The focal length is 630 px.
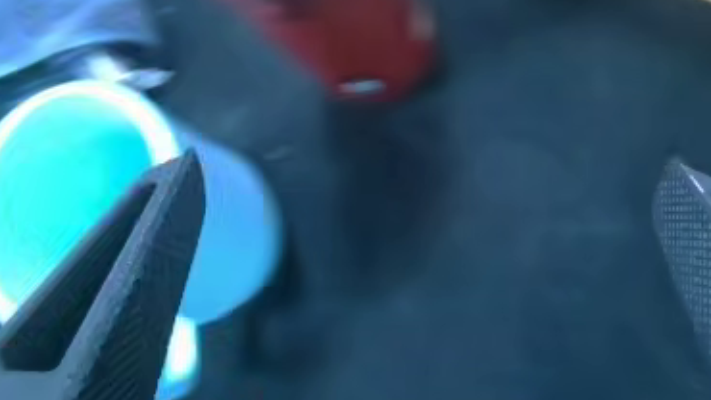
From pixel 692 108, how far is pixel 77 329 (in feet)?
0.732

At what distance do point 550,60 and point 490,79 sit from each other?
25 mm

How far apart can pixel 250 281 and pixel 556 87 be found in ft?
0.479

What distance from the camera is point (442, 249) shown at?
0.828 ft

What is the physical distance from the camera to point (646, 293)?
224mm

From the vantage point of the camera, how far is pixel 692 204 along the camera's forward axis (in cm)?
11.4

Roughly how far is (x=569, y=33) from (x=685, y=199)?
0.496ft

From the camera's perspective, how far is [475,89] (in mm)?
259

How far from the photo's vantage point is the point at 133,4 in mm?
302

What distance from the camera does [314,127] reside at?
0.919 feet

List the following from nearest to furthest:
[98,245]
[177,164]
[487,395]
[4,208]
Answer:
[98,245]
[177,164]
[4,208]
[487,395]

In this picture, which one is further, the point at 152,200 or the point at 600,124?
the point at 600,124

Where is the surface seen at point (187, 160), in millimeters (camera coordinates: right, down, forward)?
(-33, -8, 126)

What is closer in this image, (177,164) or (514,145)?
(177,164)

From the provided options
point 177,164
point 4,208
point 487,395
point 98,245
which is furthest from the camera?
point 487,395

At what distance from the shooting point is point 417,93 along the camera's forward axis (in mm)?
267

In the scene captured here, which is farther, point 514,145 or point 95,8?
point 95,8

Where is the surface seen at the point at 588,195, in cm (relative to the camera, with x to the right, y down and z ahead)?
(9.0, -0.2, 23.7)

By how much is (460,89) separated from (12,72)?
0.201 m

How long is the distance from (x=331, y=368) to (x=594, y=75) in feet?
0.523

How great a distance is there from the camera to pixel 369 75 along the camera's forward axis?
24.2cm

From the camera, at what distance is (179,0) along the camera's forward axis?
315 mm

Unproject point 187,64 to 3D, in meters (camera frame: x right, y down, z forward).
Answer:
(-0.081, -0.066, 0.308)
